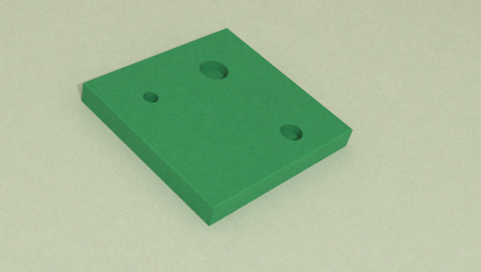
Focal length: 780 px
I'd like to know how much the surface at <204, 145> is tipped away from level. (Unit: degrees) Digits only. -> 0
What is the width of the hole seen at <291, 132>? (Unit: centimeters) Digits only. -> 0.8
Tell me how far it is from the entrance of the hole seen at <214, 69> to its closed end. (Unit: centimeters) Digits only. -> 0.4
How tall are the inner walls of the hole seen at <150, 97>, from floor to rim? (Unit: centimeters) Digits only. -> 0.4
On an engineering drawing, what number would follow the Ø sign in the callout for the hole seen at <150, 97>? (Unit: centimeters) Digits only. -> 0.5
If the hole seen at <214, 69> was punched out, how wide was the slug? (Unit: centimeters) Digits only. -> 1.0
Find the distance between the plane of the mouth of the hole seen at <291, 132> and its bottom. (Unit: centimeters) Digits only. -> 0.3
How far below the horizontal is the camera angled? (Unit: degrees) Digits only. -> 42
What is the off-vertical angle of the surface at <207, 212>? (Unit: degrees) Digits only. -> 0
